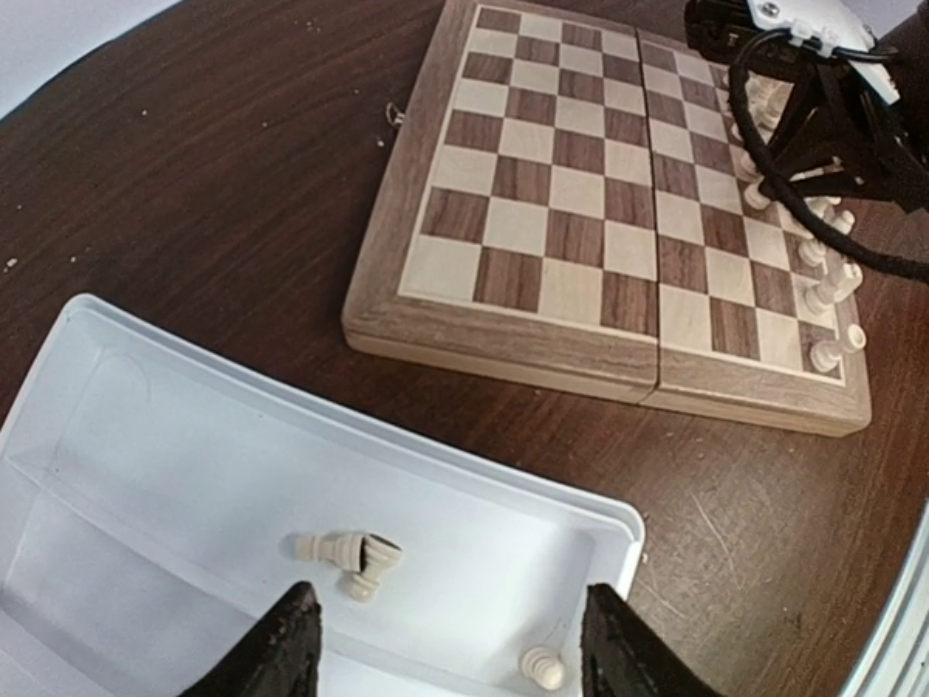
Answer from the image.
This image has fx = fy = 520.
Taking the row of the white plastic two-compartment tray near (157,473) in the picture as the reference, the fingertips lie below it.
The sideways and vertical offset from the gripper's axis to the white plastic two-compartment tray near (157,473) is 136mm left and 55mm down.
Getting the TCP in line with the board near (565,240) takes 54mm right and 30mm up.
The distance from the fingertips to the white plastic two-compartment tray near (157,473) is 179mm.
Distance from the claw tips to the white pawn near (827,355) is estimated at 239mm.
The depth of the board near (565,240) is 246mm.
